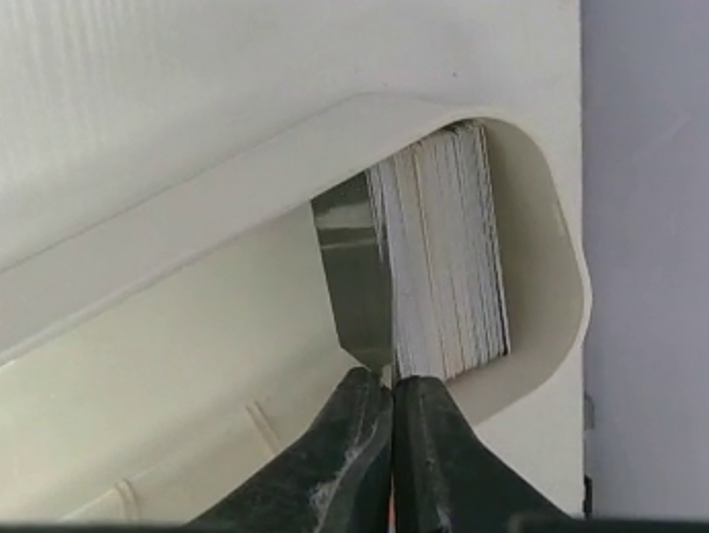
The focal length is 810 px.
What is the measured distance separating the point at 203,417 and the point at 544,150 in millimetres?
164

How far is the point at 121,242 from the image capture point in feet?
0.82

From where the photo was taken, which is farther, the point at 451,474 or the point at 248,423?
the point at 248,423

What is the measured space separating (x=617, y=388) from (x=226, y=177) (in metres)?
0.26

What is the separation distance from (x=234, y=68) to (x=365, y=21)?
53 mm

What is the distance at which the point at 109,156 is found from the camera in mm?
277

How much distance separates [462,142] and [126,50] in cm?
11.5

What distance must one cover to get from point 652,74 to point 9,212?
265 millimetres

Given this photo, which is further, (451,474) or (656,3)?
(656,3)

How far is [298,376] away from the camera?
322mm

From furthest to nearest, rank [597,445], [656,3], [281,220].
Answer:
[597,445] → [656,3] → [281,220]

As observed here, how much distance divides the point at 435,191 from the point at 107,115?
112 millimetres

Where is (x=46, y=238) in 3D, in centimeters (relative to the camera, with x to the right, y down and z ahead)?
(-10.3, -0.9, 27.6)

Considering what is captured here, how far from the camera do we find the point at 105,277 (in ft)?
0.74

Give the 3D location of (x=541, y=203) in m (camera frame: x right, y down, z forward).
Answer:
(0.062, -0.020, 0.261)

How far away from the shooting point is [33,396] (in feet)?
0.95

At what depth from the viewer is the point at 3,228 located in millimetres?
270

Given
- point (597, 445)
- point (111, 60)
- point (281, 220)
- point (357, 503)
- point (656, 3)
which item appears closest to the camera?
point (357, 503)

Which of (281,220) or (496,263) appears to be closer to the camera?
(496,263)

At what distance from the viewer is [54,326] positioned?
0.696ft

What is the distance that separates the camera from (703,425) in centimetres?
37.1

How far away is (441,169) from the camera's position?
10.29 inches

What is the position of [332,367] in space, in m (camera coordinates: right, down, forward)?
(-0.008, 0.041, 0.323)
